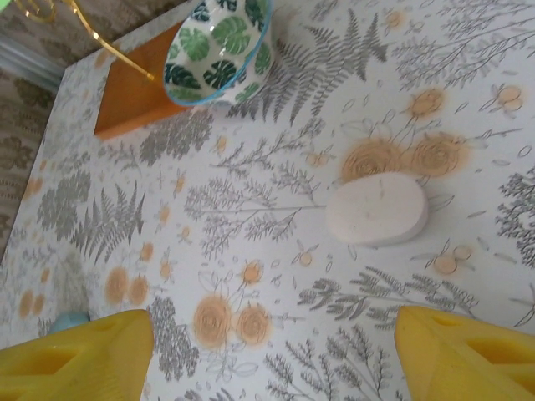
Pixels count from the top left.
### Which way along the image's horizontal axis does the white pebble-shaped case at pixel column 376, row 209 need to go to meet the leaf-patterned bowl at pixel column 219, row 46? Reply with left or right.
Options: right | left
left

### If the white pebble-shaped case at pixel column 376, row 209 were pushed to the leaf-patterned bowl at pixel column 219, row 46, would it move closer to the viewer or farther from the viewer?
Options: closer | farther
farther

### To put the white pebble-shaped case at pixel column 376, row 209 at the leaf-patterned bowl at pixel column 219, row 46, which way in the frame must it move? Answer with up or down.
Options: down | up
up

